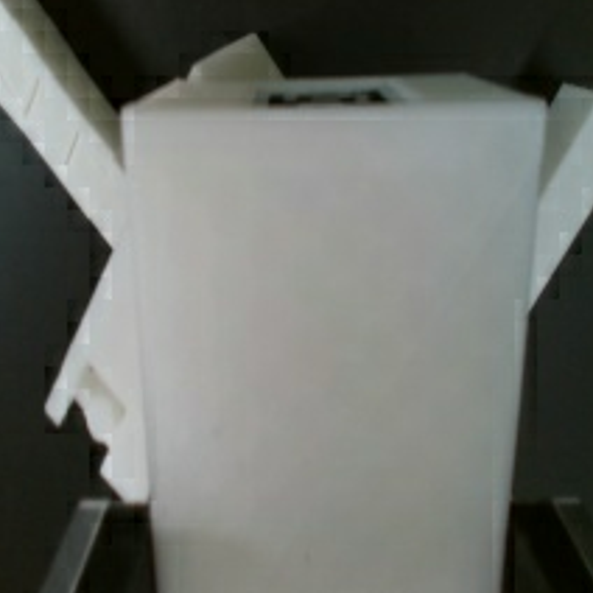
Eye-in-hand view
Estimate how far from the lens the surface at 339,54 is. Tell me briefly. The surface at 339,54 sits 21.6 cm from the camera.
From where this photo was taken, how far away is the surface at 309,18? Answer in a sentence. The surface at 309,18 has a depth from the camera of 21.3 cm.
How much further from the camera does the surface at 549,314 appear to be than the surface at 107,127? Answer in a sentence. Relative to the camera, the surface at 549,314 is deeper than the surface at 107,127 by 3.7 cm.
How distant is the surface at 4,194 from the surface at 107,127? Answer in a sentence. From the surface at 107,127 to the surface at 4,194 it is 7.0 cm.
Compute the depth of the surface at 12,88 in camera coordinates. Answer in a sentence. Seen from the camera, the surface at 12,88 lies at a depth of 19.0 cm.
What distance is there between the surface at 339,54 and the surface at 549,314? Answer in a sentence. Between the surface at 339,54 and the surface at 549,314, the distance is 13.9 cm.
